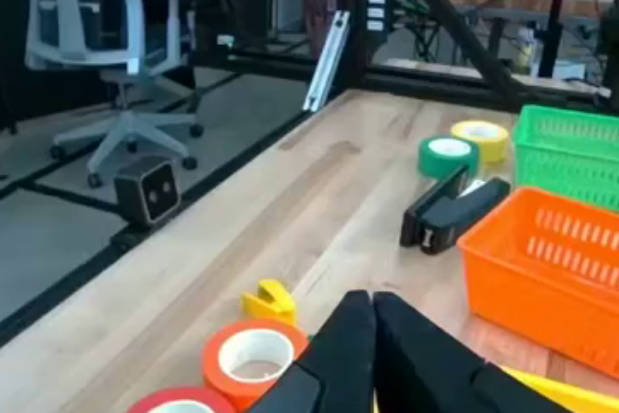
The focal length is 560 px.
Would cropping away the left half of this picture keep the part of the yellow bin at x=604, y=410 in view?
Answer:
yes
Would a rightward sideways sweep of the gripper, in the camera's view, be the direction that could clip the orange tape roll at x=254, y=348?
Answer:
no
